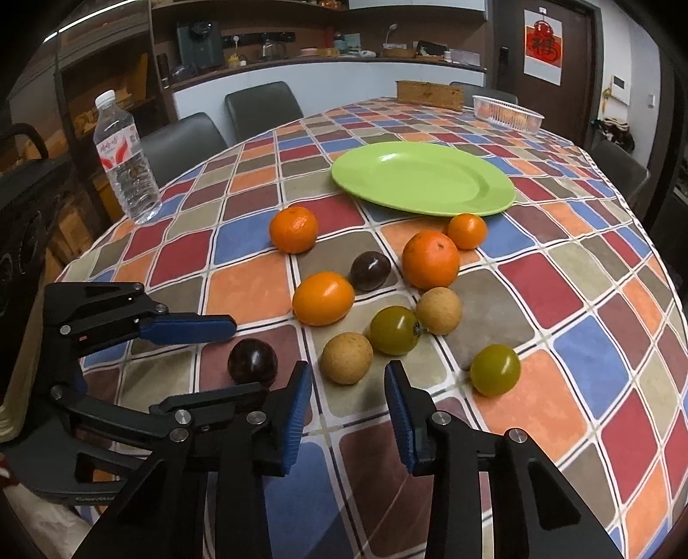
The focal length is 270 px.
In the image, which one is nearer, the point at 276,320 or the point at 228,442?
the point at 228,442

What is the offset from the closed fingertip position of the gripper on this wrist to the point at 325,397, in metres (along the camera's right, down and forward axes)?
(-0.013, 0.017, 0.004)

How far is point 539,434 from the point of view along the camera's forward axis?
10.4 centimetres

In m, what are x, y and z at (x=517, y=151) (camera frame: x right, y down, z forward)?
(0.360, -0.308, 0.416)

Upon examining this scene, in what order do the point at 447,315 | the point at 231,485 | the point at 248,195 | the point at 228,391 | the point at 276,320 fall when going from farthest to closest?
the point at 248,195
the point at 276,320
the point at 447,315
the point at 228,391
the point at 231,485

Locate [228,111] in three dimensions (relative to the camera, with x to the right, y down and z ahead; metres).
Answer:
(-0.489, -0.760, 0.812)

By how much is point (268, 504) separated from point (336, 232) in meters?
0.21

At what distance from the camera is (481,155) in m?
0.37

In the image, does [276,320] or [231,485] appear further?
[276,320]

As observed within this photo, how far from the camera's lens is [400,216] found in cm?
24.0

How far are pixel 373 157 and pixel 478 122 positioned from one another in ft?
1.85

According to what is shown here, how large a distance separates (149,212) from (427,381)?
418 millimetres

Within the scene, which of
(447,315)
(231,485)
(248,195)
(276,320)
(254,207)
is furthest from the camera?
(248,195)

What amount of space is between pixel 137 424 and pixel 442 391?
5.68 inches

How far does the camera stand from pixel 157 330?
0.12 metres

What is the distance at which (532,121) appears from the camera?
0.54 meters

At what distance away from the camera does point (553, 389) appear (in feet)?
0.39

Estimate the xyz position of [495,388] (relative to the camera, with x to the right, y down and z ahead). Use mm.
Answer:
(75, 47, 115)

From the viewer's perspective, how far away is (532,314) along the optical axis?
0.516ft

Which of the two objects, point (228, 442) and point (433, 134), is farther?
point (433, 134)

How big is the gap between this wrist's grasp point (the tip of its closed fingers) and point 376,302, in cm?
5.9

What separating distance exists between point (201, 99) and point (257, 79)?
1.059ft

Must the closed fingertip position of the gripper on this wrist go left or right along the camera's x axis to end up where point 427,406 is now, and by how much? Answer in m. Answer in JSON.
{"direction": "right", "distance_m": 0.027}

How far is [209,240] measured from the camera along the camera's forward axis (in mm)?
241

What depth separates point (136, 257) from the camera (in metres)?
0.24

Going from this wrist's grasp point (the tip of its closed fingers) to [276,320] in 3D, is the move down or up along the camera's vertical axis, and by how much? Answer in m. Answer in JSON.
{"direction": "up", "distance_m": 0.020}
